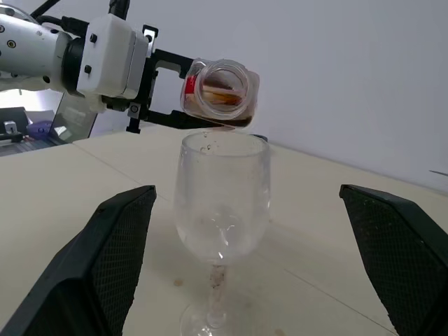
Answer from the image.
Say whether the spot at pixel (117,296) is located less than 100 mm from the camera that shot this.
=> Yes
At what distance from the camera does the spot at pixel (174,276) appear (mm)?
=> 305 mm, roughly.
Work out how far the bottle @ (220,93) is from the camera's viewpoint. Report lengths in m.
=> 0.190 m, roughly.
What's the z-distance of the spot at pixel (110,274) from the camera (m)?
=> Somewhere near 0.065 m.
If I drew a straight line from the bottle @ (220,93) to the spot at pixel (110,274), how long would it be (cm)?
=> They're about 14.9 cm apart.
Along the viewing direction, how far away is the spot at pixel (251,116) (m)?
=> Its depth is about 0.199 m.
